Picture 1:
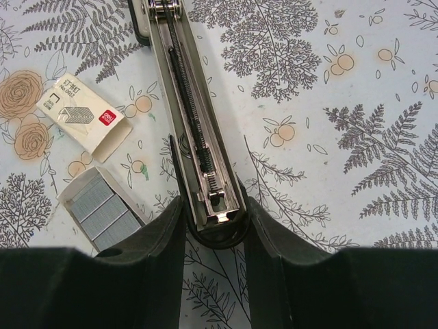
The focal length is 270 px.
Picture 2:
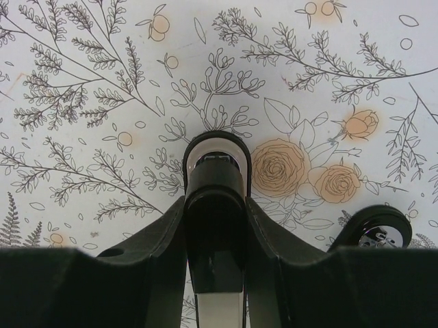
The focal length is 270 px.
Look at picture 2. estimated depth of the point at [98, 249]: 0.19 metres
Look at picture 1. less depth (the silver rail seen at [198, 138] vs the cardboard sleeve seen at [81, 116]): the silver rail
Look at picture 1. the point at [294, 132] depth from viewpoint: 0.16 metres
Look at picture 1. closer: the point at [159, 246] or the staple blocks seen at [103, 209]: the point at [159, 246]
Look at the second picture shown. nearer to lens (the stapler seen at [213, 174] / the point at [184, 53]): the stapler seen at [213, 174]
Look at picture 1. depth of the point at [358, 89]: 0.16 metres
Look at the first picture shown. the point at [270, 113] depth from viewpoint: 0.17 metres
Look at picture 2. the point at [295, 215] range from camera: 0.18 metres
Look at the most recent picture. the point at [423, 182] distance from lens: 0.17 metres
